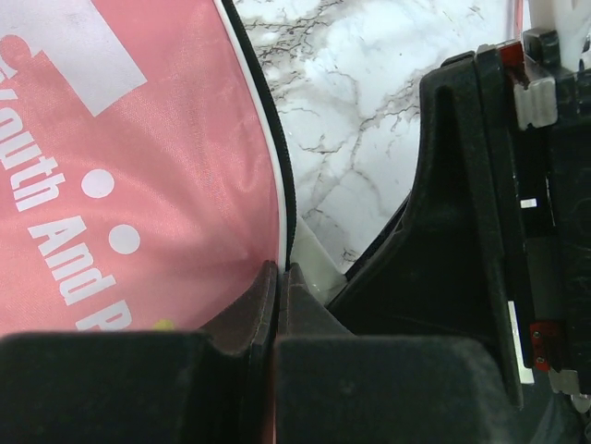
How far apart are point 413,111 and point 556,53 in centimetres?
20.4

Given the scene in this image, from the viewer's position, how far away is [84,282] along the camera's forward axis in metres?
0.135

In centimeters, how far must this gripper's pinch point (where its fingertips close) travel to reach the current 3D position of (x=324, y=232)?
8.0

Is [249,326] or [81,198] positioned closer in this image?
[249,326]

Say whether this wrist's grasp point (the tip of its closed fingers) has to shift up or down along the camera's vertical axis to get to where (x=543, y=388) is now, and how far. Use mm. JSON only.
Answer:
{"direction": "down", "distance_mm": 116}

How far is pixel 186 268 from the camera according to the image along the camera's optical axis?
144 mm

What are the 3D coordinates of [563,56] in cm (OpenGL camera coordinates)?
(5.7, 3.6, -7.7)

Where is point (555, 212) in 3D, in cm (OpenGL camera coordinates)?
(5.9, 0.3, -8.2)

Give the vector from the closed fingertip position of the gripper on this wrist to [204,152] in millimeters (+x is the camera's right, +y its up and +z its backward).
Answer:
(-32, 49, 0)

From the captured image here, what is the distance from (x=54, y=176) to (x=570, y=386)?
18.7 cm

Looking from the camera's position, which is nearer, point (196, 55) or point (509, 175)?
point (509, 175)

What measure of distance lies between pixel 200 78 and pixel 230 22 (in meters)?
0.028

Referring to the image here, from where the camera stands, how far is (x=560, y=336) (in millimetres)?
99

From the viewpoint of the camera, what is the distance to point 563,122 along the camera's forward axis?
0.237 ft

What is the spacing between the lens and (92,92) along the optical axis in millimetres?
147

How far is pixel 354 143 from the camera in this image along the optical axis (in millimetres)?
244

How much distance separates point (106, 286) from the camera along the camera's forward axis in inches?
5.36

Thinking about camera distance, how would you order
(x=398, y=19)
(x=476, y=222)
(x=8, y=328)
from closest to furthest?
(x=476, y=222), (x=8, y=328), (x=398, y=19)

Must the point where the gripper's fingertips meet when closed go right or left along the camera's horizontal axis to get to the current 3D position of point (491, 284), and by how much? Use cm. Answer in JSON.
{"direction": "right", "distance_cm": 5.9}

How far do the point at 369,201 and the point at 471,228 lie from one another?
0.147 m

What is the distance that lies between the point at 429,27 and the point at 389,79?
73 millimetres

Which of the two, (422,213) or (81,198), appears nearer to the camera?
(422,213)

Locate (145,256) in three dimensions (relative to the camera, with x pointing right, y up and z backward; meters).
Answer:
(-0.059, -0.012, -0.140)

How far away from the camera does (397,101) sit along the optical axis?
0.266 metres

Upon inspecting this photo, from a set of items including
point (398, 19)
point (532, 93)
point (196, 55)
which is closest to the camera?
point (532, 93)

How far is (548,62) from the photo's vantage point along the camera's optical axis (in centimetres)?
7.8

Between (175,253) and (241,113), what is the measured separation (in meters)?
0.064
